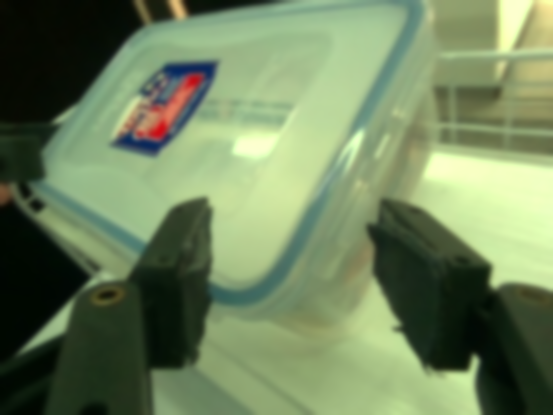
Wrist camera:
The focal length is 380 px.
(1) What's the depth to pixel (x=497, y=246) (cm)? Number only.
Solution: 38
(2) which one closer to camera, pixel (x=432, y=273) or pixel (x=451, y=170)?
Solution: pixel (x=432, y=273)
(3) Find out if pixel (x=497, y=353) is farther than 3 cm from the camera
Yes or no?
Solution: yes
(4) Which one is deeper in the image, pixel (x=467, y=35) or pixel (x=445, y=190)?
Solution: pixel (x=467, y=35)
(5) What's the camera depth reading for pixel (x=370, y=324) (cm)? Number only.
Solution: 35
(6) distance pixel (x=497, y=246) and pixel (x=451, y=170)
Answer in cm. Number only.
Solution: 12
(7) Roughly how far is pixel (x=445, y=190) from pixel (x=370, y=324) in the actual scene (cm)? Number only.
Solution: 20
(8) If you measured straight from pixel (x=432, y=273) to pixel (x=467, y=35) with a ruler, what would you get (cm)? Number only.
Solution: 172
